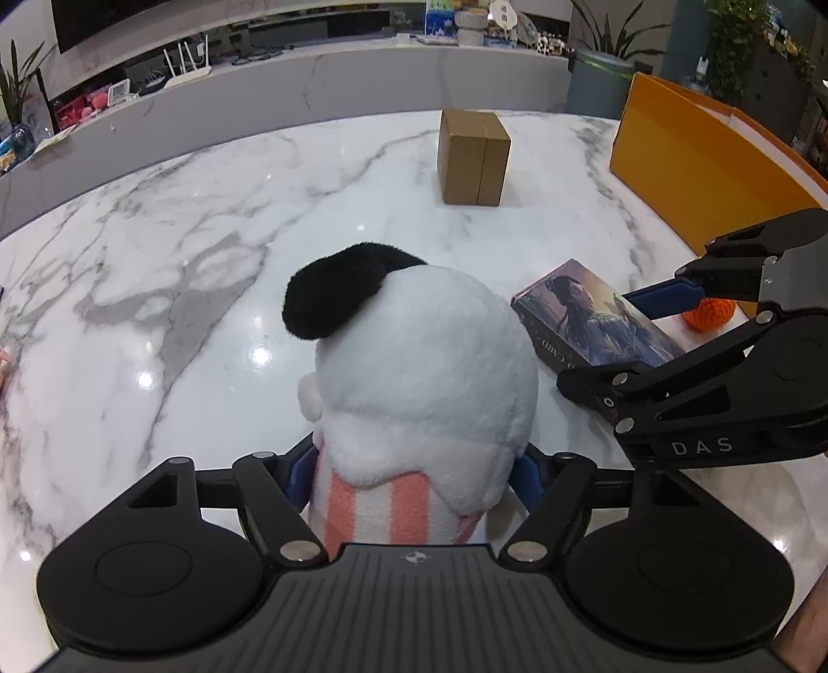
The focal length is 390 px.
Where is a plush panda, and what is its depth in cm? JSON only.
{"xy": [414, 373], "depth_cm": 9.4}
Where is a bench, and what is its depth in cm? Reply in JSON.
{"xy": [207, 233], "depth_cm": 25.1}
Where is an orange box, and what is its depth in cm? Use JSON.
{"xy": [699, 156], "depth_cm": 21.9}
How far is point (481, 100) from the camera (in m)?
1.420
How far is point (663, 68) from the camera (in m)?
1.509
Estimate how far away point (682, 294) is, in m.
0.156
